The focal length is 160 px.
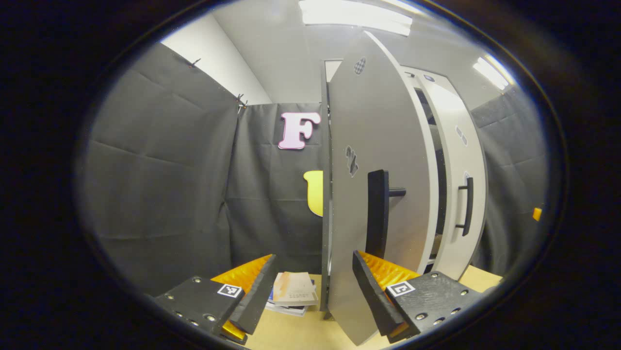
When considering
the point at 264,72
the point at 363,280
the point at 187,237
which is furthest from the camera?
the point at 264,72

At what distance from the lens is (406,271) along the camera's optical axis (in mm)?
77

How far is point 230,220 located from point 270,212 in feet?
0.852

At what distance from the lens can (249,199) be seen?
0.849m

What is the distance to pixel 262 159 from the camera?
0.922 metres

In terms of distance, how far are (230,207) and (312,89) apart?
2387 mm

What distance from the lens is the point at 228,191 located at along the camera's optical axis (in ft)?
2.753

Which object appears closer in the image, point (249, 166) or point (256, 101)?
point (249, 166)

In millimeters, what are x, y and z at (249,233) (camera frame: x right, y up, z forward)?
(-371, -374, 804)

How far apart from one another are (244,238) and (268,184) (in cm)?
40.5

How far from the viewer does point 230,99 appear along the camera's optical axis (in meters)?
0.889

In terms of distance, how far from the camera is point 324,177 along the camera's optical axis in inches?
13.48

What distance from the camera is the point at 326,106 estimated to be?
36.6 cm

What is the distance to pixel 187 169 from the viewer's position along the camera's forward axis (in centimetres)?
59.6

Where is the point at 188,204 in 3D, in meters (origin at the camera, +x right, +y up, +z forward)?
(-0.624, -0.155, 0.588)

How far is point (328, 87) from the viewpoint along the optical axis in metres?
0.386

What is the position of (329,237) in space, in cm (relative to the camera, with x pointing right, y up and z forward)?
(3.8, -15.3, 31.9)

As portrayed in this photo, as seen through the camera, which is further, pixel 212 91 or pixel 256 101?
pixel 256 101

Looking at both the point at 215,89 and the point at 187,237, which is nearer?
the point at 187,237

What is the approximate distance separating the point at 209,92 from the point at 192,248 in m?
1.053

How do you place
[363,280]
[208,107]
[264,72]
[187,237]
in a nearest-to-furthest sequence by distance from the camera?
[363,280] < [187,237] < [208,107] < [264,72]

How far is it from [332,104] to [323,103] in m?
0.030

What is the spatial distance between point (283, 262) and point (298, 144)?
84.9 cm
